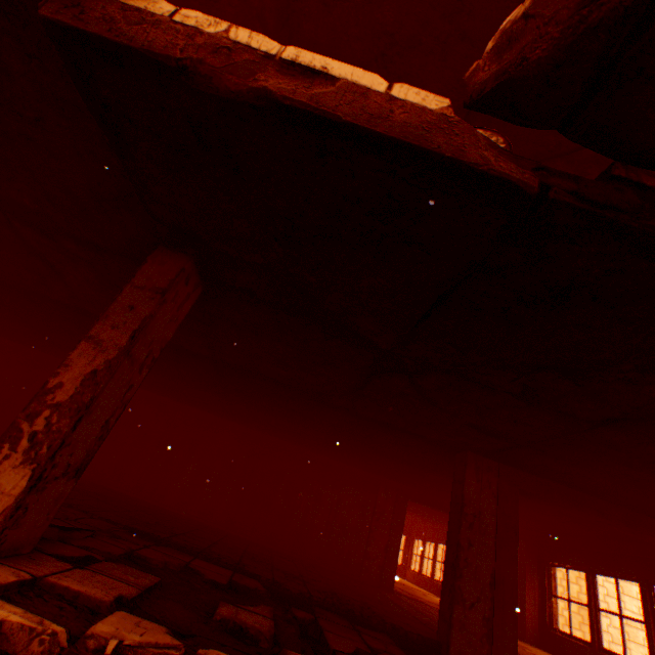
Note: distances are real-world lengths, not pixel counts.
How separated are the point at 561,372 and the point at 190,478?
941 centimetres

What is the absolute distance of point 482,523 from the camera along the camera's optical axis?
518 centimetres

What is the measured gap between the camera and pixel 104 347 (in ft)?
9.25

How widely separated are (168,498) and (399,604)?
6.27 meters

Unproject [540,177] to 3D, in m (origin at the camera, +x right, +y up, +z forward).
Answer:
(1.00, 0.70, 1.54)

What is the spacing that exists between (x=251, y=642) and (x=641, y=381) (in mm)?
3941

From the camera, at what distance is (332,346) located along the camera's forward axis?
4.32 metres

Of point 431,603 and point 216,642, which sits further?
point 431,603

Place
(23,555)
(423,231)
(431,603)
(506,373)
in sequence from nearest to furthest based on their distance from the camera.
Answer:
(423,231) < (23,555) < (506,373) < (431,603)

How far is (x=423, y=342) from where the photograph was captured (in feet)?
10.6

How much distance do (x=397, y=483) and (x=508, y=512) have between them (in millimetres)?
5047

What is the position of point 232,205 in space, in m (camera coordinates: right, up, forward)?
(-0.65, 0.84, 2.26)

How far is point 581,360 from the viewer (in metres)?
2.63

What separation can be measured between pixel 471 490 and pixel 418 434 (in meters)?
1.17

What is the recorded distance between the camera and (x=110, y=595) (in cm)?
228

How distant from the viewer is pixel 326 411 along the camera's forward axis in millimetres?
6359

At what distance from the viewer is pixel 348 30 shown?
3.90m

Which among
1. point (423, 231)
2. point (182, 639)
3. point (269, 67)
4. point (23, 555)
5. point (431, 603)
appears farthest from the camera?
point (431, 603)

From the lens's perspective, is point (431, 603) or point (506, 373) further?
point (431, 603)

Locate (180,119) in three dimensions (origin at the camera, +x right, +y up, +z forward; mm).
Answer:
(-796, 1128, 1774)

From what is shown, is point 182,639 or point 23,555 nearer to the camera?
point 182,639

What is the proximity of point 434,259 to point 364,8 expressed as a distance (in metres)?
3.60

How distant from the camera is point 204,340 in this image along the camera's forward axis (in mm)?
5320
